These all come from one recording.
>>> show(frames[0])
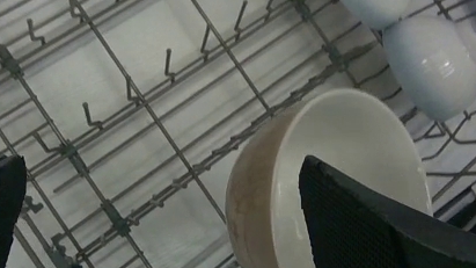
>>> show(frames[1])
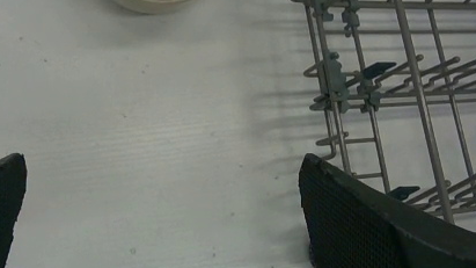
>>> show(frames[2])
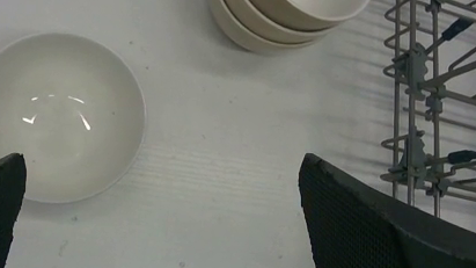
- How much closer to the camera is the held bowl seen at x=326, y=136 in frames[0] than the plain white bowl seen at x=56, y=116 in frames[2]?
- 11 centimeters
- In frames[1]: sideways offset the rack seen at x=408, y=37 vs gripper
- right by 14 centimeters
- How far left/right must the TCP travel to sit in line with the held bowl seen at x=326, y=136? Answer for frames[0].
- right by 9 centimeters
